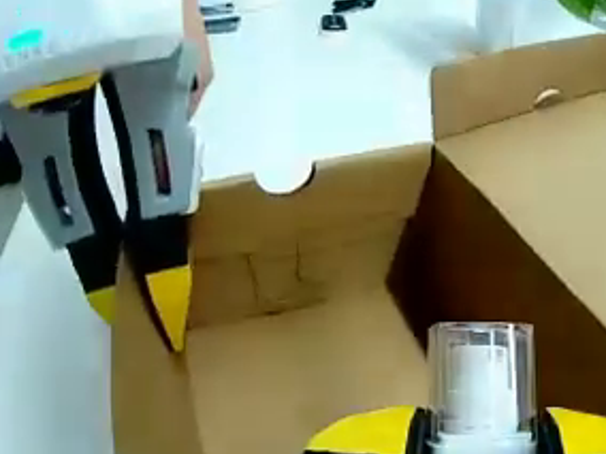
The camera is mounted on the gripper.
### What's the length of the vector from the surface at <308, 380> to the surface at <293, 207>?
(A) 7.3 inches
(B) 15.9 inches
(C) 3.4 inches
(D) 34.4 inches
C

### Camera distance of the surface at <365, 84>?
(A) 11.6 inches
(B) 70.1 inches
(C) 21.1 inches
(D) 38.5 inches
C

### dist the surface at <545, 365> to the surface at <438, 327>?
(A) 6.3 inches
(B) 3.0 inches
B

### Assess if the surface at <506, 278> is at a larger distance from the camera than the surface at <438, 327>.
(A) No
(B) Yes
B

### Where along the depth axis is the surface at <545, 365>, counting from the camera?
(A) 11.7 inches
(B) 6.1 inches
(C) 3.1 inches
B

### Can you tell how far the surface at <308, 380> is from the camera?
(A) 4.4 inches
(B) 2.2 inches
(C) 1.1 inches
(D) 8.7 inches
D

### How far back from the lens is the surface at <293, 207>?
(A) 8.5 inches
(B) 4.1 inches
A

